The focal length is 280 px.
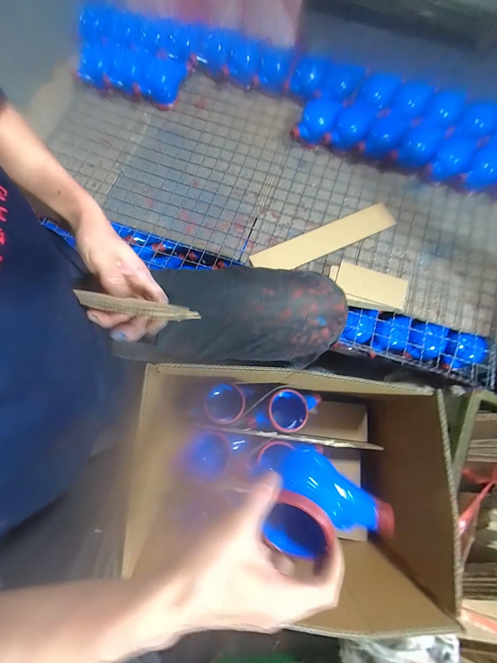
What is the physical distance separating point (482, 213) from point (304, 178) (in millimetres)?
431

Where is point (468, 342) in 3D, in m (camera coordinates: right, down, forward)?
(0.465, 0.023, 0.590)

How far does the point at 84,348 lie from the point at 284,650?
846 millimetres

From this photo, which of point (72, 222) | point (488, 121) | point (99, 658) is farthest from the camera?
point (488, 121)

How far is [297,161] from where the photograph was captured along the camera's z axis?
0.753m

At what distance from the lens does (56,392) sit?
0.232 metres

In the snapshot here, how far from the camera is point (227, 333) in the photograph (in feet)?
1.221

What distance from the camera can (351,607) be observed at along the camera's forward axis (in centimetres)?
36.0

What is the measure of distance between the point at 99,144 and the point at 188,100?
0.287 metres

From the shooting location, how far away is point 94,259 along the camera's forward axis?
295mm

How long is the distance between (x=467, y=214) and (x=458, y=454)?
560 millimetres

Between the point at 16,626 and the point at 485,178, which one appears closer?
the point at 16,626

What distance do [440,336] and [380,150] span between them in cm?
47.7

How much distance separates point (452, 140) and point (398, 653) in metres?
0.932

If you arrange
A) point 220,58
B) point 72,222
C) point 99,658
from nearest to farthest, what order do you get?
1. point 99,658
2. point 72,222
3. point 220,58

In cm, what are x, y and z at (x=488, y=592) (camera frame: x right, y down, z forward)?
(30.5, 33.1, 35.3)

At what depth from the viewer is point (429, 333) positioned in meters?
0.604

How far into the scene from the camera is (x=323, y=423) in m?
0.577

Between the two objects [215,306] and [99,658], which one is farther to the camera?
[215,306]

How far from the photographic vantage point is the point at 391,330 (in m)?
0.607

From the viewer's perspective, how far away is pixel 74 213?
0.321m

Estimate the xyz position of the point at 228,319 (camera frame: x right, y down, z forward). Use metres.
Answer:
(-0.026, -0.015, 0.360)

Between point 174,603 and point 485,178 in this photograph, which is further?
point 485,178
